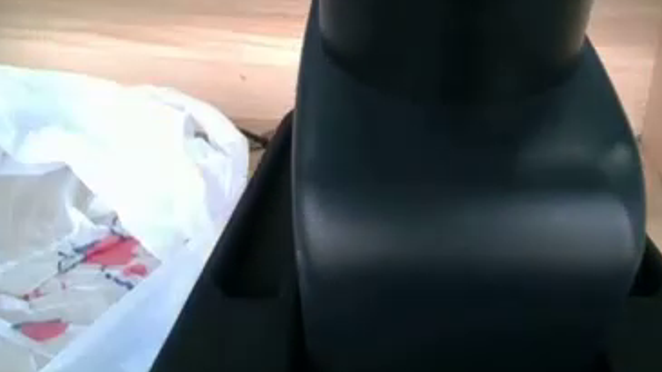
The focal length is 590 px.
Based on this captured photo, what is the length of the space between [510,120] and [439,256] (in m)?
0.02

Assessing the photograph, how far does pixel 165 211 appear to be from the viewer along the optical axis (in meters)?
0.42

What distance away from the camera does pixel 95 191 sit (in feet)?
1.50

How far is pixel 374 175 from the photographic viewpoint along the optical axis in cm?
6.2

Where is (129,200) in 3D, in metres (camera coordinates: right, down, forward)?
(-0.143, 0.010, 0.445)

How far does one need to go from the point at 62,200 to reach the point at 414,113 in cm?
45.5

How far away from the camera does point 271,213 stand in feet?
0.31

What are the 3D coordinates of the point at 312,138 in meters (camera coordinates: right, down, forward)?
(-0.002, -0.005, 0.067)

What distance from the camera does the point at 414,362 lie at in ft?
0.23

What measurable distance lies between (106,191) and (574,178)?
43.7 cm

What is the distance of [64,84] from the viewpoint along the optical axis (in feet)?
1.47

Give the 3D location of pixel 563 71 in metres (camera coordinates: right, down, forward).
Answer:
(0.027, -0.013, 0.066)

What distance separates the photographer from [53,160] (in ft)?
1.55

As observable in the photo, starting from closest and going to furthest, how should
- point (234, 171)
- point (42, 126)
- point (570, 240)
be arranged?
point (570, 240), point (234, 171), point (42, 126)

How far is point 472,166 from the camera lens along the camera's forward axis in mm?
62

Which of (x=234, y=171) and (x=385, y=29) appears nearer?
(x=385, y=29)

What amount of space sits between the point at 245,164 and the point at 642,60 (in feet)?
1.15

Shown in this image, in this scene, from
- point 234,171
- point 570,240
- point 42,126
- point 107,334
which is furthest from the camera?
point 42,126

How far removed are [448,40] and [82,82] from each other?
17.42 inches

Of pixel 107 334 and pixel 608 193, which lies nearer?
pixel 608 193

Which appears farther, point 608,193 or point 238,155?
point 238,155

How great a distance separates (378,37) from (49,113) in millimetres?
447

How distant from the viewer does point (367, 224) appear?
0.201ft
